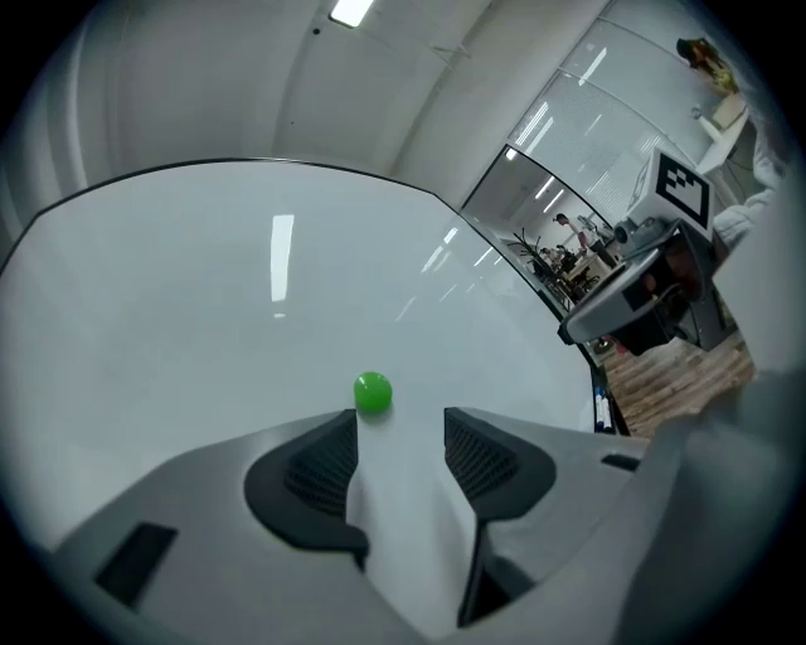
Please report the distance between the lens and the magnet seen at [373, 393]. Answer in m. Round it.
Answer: 0.13 m.
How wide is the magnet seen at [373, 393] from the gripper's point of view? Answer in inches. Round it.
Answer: 1 in.
